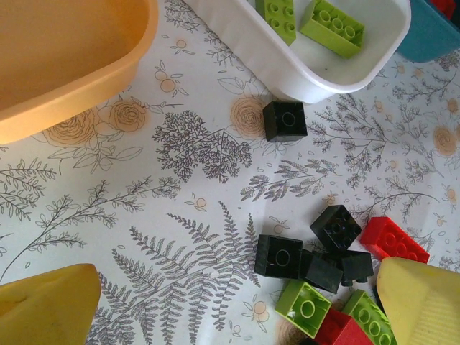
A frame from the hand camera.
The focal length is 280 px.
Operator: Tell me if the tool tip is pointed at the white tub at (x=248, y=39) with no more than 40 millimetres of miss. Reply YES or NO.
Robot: NO
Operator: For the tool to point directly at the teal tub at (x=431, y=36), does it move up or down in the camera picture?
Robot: up
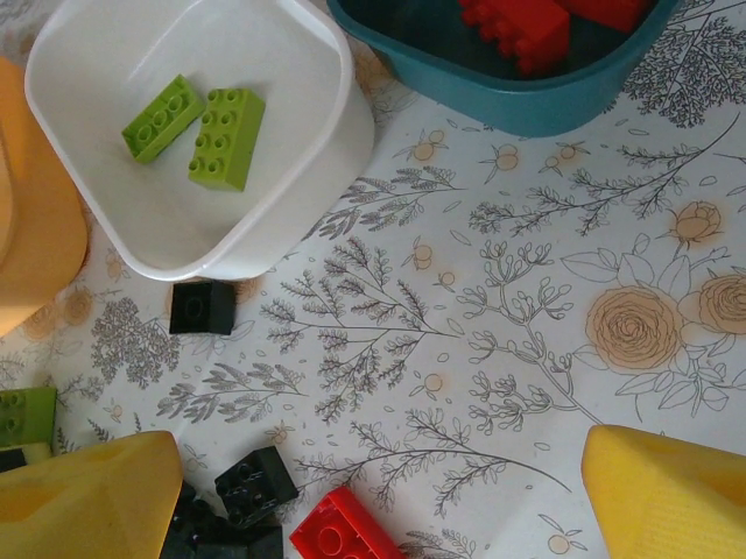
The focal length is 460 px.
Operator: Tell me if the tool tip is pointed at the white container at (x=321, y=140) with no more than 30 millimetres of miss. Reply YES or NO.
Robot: NO
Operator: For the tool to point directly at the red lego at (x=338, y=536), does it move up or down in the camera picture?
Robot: down
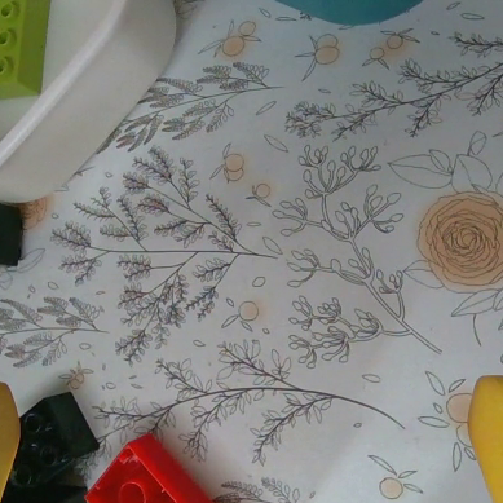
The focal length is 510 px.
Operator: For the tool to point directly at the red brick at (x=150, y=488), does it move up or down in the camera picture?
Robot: down
